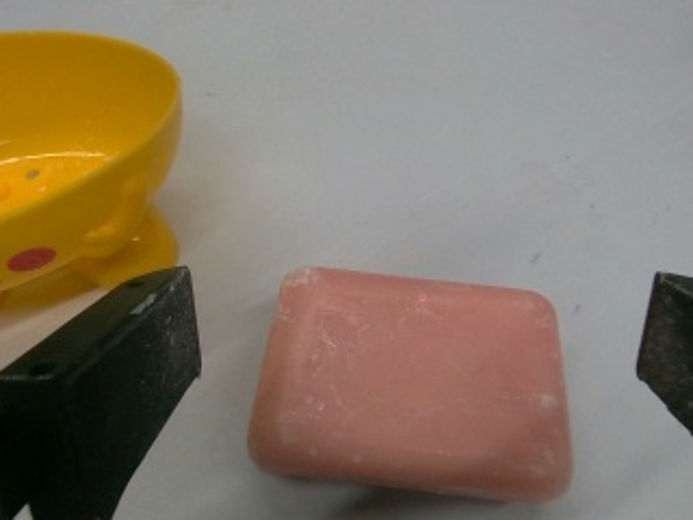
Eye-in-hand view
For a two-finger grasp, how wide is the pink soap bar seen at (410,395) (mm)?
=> Somewhere near 51 millimeters.
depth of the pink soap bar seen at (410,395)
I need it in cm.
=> It's 11.0 centimeters away.
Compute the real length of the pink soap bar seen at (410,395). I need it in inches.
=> Estimated 2.9 inches.
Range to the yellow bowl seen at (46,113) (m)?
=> Approximately 0.147 meters.
